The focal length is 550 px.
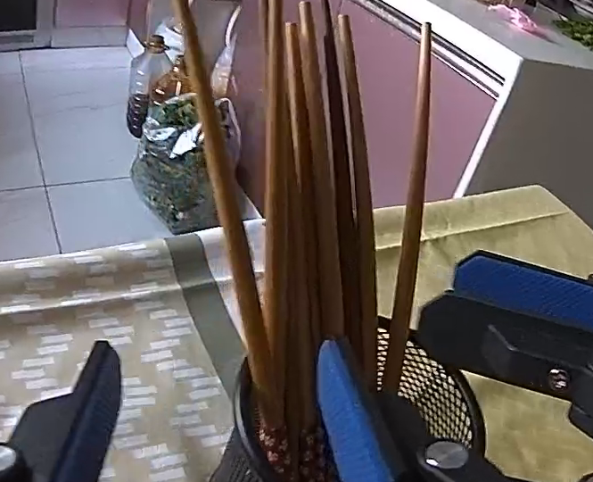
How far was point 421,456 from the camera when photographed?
0.083m

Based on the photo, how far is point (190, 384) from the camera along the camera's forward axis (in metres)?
0.274

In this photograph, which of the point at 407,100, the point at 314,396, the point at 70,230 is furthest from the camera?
the point at 70,230

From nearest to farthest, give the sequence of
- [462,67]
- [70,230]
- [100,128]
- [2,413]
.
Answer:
[2,413]
[462,67]
[70,230]
[100,128]

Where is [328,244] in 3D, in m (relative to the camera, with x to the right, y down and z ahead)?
(0.011, 0.001, 0.181)

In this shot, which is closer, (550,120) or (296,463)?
(296,463)

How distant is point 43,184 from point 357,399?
1556mm

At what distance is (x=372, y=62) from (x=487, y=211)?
53.4cm

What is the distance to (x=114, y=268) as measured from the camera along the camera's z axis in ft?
1.008

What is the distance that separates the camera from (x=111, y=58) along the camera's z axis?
7.121 ft

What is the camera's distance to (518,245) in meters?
0.454

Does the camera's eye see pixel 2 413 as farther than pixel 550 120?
No

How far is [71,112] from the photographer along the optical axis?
1.783m

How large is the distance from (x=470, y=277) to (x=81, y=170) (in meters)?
1.566

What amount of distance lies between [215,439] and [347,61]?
0.600ft

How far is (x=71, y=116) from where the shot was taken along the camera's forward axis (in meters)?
1.762

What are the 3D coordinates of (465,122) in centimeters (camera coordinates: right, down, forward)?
(25.5, -17.1, 77.8)

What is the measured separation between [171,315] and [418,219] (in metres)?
0.164

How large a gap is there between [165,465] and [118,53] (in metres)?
2.299

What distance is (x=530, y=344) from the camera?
121 millimetres

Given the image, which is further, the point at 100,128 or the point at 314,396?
the point at 100,128

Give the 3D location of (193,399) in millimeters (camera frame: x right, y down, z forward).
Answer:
(-50, 81, 269)

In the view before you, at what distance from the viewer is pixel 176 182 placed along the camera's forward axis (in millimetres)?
1365
